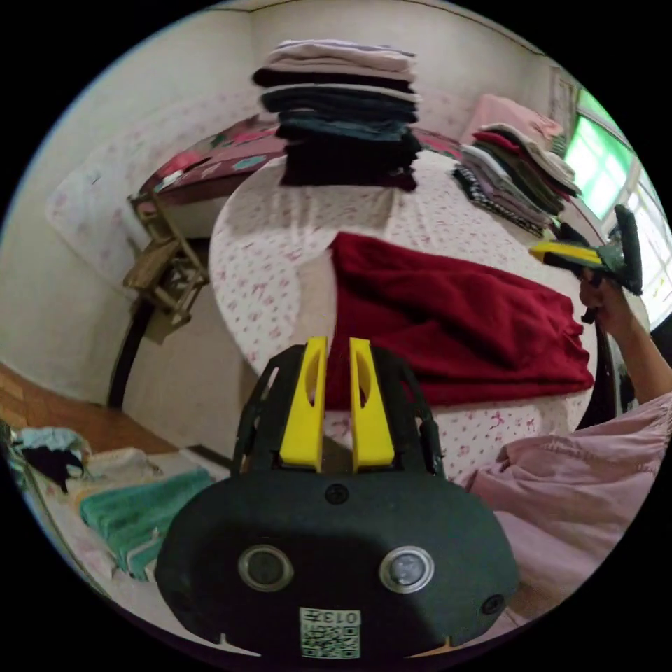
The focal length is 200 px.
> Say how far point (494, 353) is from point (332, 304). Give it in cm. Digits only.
29.0
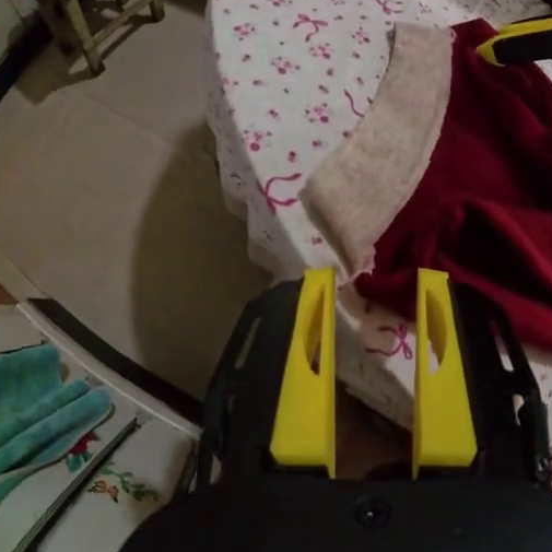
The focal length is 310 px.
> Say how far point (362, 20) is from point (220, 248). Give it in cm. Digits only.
94.5
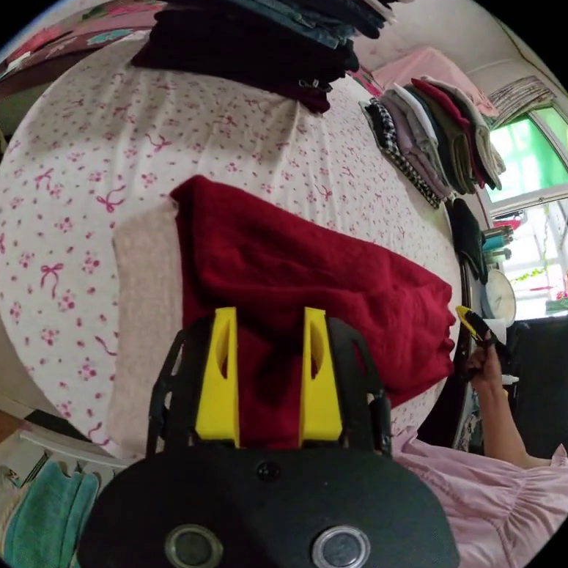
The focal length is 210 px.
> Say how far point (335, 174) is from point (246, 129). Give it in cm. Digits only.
18.6
